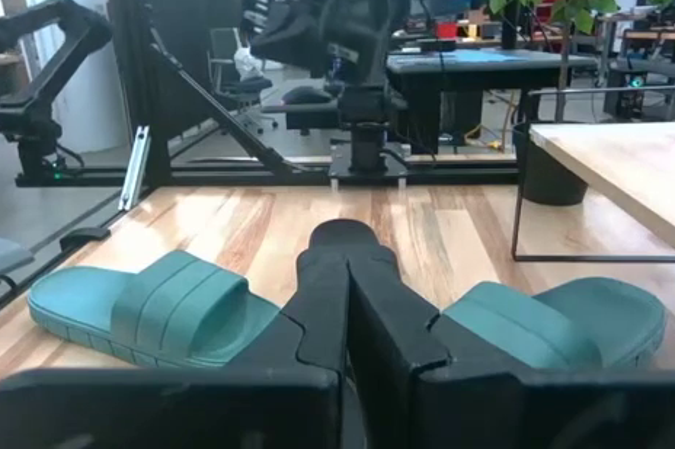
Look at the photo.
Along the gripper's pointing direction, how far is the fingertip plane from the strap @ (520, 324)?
About 16.2 cm, forward only.
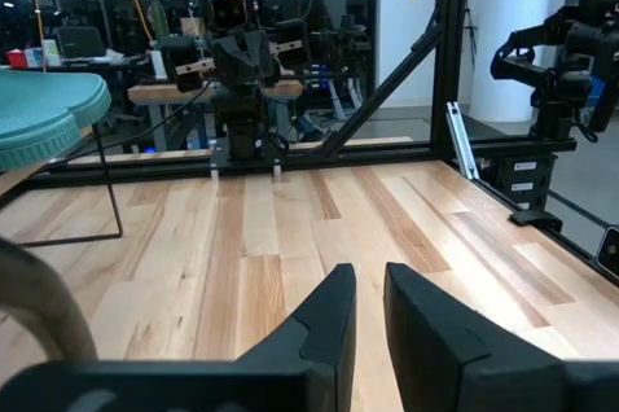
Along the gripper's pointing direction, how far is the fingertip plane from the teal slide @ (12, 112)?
About 23.2 cm, forward only.
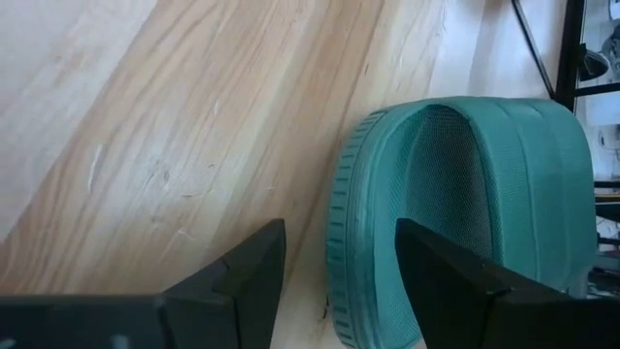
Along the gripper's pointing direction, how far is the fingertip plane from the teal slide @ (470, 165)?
About 3.4 cm, forward only.
